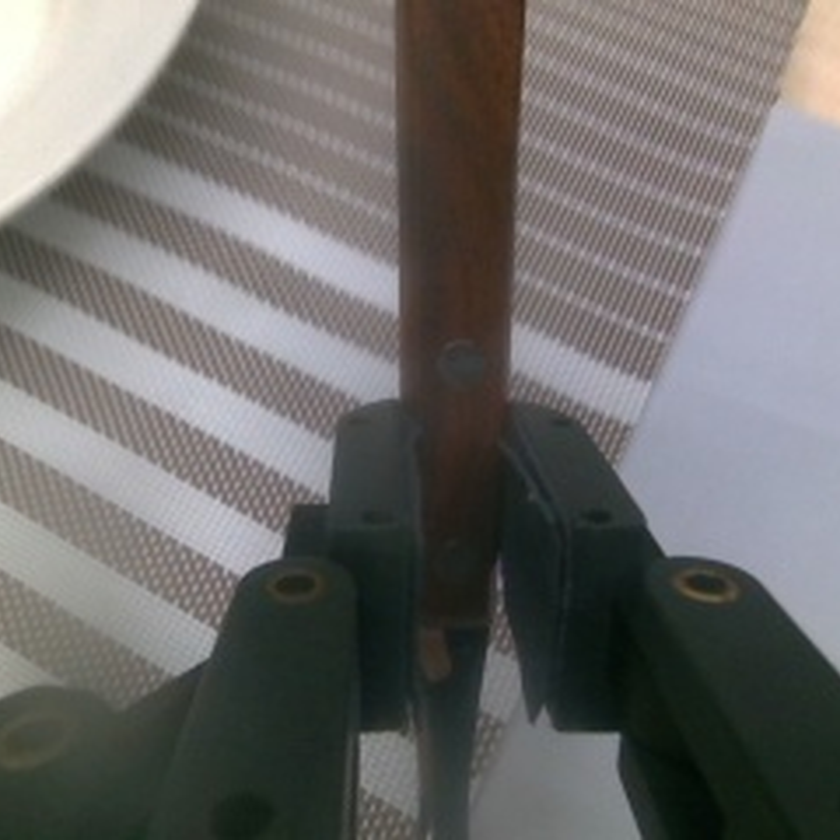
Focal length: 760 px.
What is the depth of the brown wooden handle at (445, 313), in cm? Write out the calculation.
True size ≈ 1.1 cm
Endpoints: (400, 313), (509, 313)
Size in pixels = 509 - 400 = 109 px
Distance = focal length * true size / size in pixels = 760 * 1.1 / 109 = 7.7 cm
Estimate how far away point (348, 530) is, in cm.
7.3
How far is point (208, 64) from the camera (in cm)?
20.1
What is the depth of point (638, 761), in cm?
7.1
